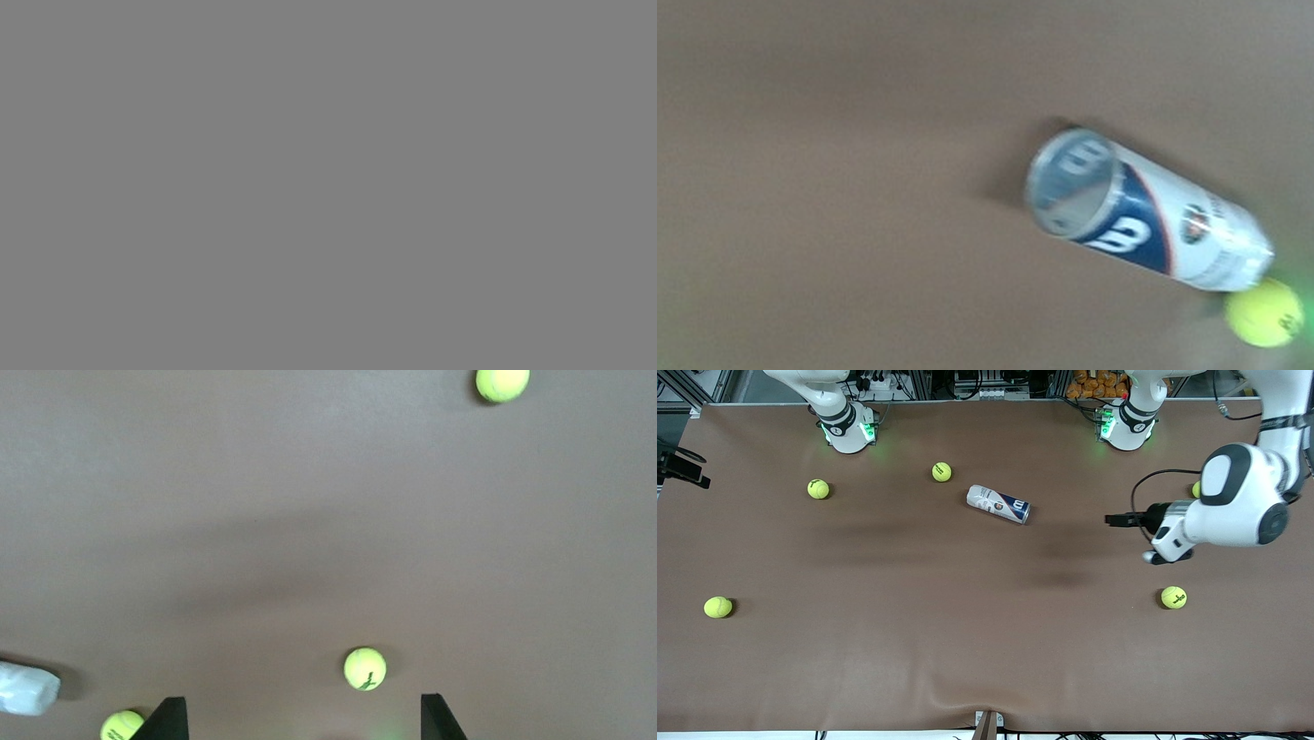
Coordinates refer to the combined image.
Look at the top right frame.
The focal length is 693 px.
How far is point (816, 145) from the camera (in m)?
0.43
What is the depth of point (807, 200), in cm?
45.3
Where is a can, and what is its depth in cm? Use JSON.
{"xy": [1147, 215], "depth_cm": 45.9}
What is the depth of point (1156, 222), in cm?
46.5
